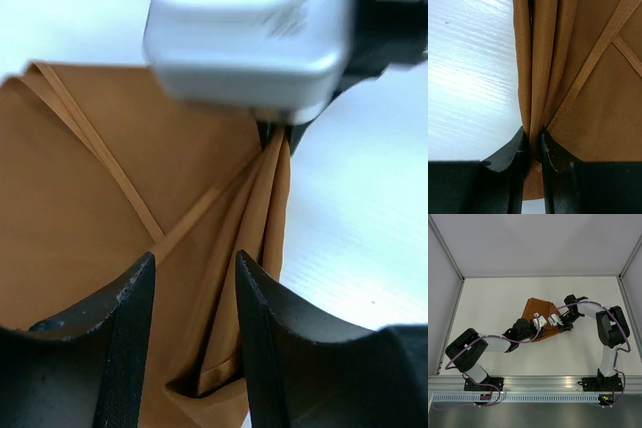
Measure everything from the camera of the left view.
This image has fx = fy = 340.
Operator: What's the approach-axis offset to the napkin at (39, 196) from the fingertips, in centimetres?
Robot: Something like 8.8 centimetres.
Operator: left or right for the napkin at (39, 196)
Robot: Left.
